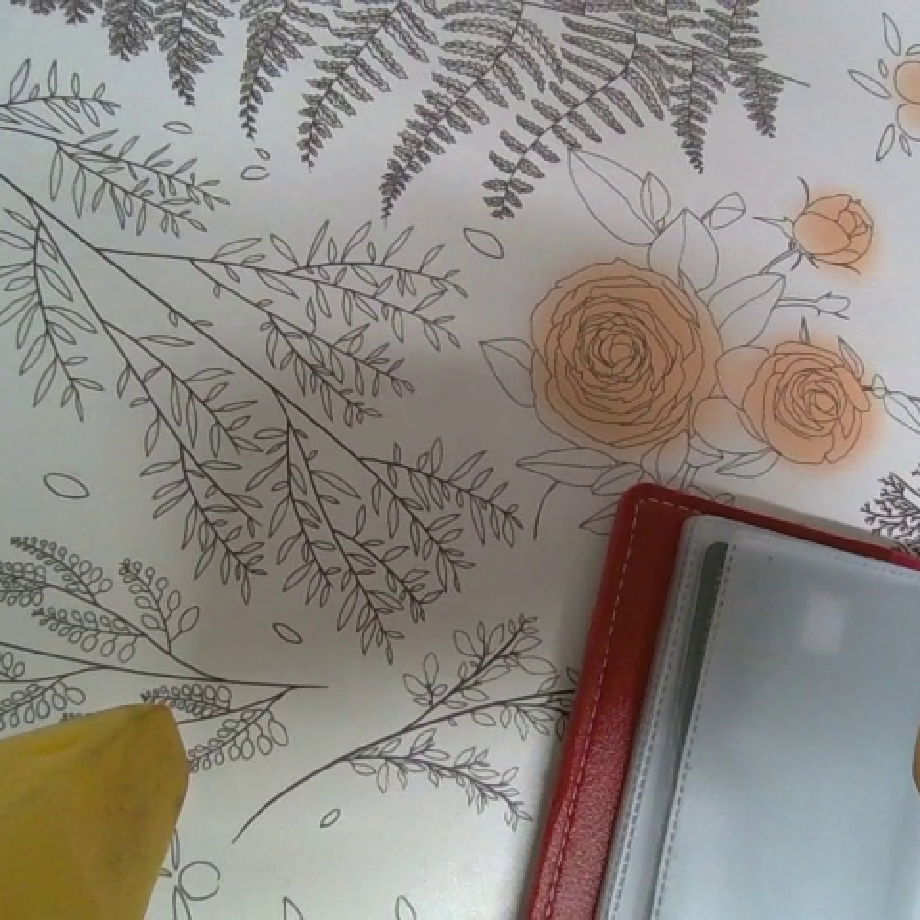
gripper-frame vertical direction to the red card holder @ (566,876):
down
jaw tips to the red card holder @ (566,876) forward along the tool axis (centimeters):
2.1
